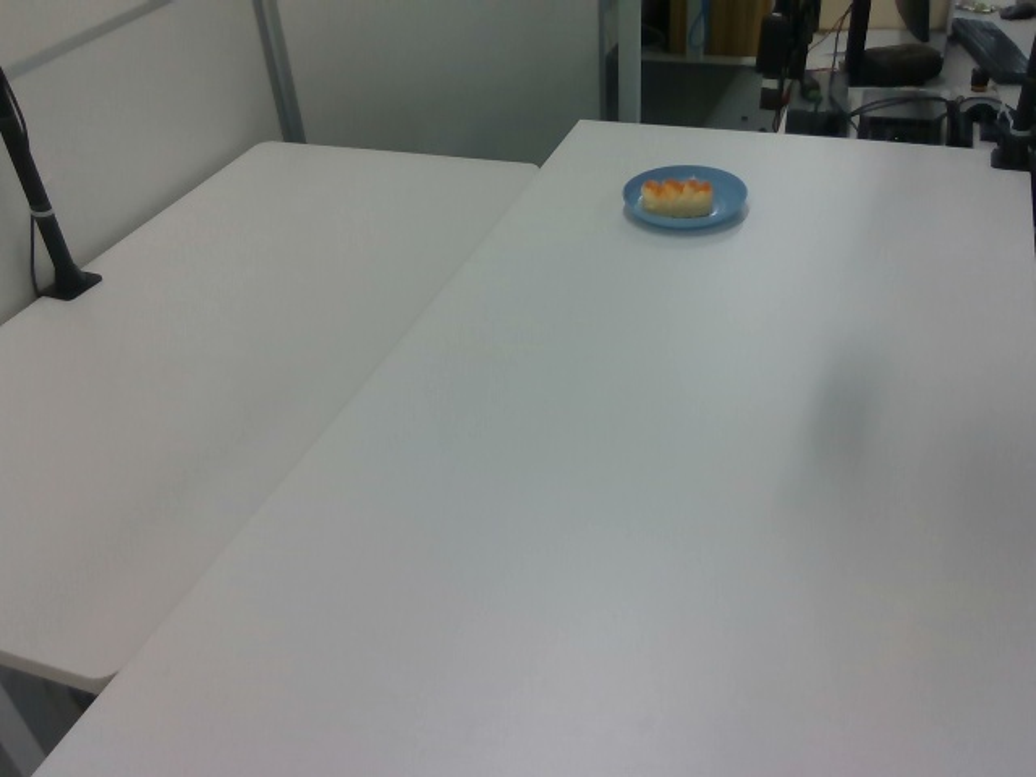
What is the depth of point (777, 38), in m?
0.980
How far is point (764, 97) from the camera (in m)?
1.036
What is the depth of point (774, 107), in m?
1.039
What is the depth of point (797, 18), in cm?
100.6
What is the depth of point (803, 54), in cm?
109.1
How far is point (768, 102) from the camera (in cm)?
103.9
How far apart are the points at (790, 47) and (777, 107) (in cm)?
6.2
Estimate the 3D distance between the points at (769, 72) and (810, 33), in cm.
10.5
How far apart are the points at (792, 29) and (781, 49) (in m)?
0.039
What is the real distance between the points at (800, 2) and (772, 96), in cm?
9.4
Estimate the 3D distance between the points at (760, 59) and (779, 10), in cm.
5.2
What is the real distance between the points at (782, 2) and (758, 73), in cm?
7.1
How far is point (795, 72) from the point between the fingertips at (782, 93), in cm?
4.4
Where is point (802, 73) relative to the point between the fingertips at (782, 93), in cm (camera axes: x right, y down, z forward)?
2.7, -2.8, 2.1
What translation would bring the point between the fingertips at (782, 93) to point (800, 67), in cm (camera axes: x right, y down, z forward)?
2.5, -3.4, 1.8
